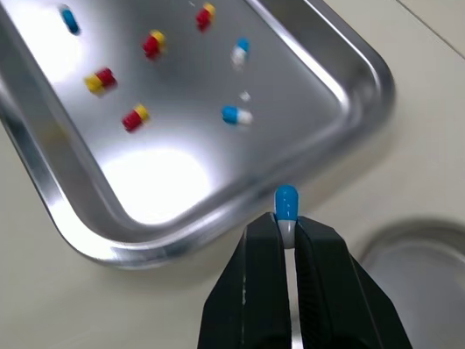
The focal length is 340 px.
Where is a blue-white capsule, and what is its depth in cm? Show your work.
Pixel: (286, 193)
Endpoints: (286, 185), (286, 248)
Apparent size = 248 - 185 = 63 px
Actual size ≈ 2.0 cm
Distance from the camera = focal length × actual size / apparent size = 340 × 2.0 / 63 = 10.8 cm
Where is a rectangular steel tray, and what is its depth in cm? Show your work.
Pixel: (140, 197)
Endpoints: (6, 127), (375, 127)
Apparent size = 375 - 6 = 369 px
Actual size ≈ 20.5 cm
Distance from the camera = focal length × actual size / apparent size = 340 × 20.5 / 369 = 18.9 cm
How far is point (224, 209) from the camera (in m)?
0.173
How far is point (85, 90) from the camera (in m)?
0.220
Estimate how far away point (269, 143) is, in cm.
21.6
